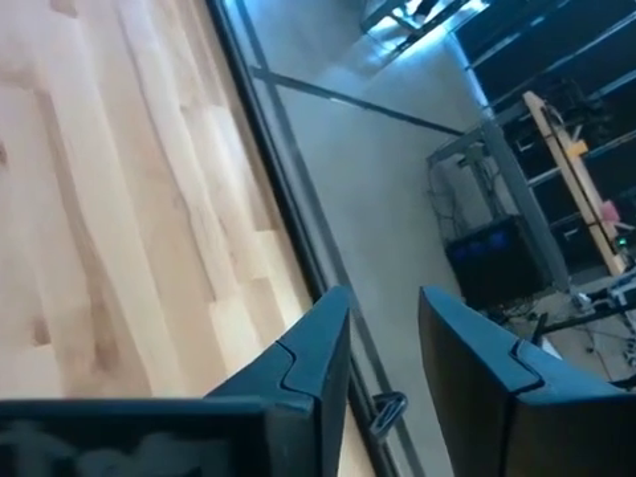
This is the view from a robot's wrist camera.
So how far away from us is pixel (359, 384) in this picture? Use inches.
Around 19.9 in.
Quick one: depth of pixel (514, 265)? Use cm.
I'd say 255.9 cm.
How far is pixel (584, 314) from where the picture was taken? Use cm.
284.6 cm or so.
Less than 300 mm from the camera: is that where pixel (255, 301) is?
No.
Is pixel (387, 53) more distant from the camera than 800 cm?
No.
